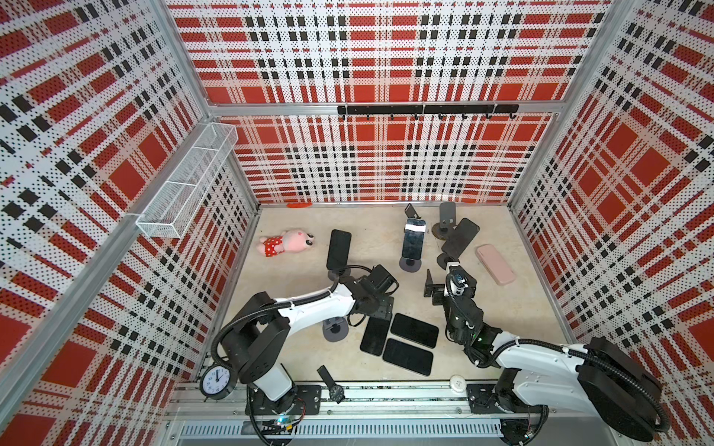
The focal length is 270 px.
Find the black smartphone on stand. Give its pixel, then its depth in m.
(417, 359), 0.819 m
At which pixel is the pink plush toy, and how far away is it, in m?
(292, 240), 1.001 m
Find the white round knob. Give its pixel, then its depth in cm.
(458, 383), 76.6 cm
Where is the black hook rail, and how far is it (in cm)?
(439, 109), 89.5 cm
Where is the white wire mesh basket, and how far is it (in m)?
(169, 213), 0.693 m
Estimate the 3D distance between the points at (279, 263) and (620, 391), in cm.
97.4
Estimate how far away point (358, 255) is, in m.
1.063
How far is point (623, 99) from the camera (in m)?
0.723
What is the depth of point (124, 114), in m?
0.623
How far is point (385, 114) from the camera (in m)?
0.960
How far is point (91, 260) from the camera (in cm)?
54.6
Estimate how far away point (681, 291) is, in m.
0.591
